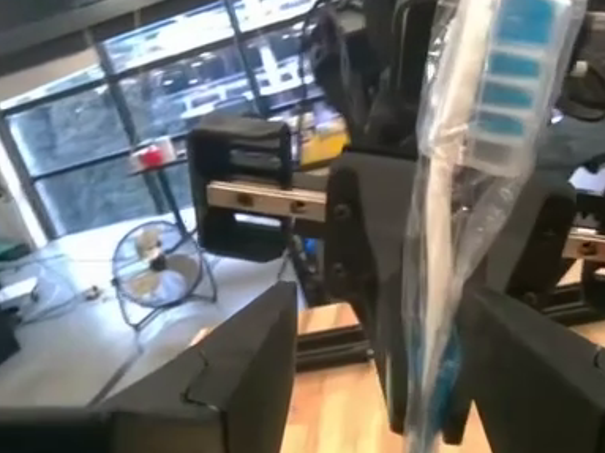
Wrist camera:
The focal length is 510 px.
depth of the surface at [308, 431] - 24.3 in
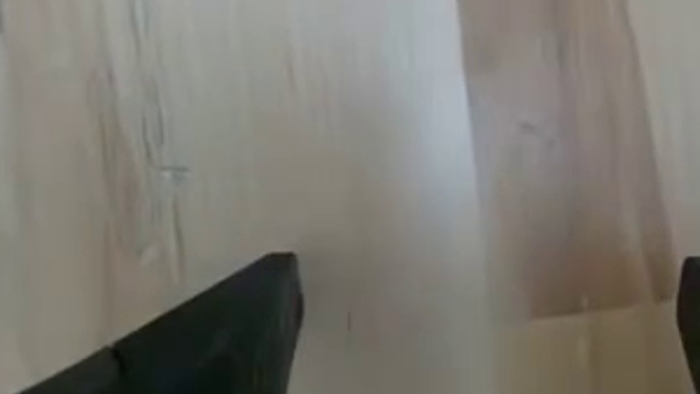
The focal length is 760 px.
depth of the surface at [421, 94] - 4.4 in
